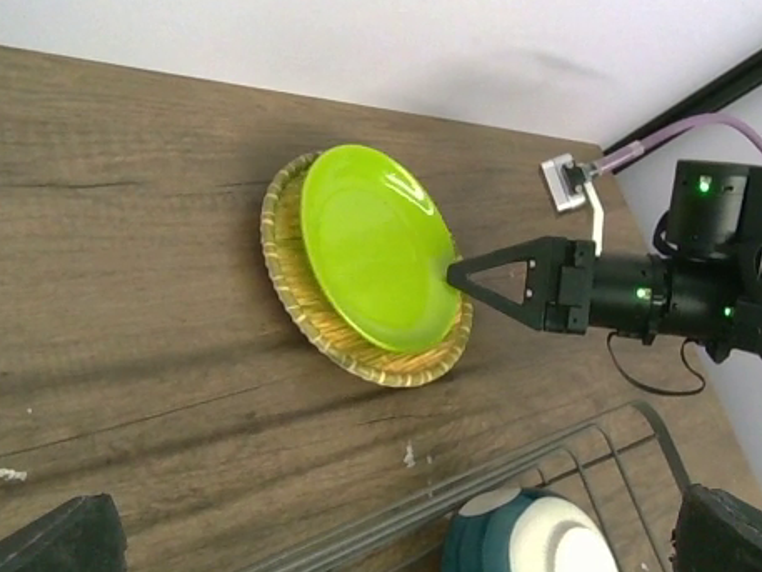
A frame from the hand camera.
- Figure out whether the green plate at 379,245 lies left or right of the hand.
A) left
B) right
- A) left
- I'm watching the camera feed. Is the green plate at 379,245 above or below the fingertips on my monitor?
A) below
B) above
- B) above
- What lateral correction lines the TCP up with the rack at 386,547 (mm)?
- left: 6 millimeters
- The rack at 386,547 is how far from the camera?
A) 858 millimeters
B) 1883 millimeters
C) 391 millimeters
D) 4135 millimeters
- C) 391 millimeters
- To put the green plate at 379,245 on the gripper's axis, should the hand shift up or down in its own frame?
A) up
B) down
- B) down
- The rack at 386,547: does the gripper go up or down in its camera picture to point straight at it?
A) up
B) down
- B) down
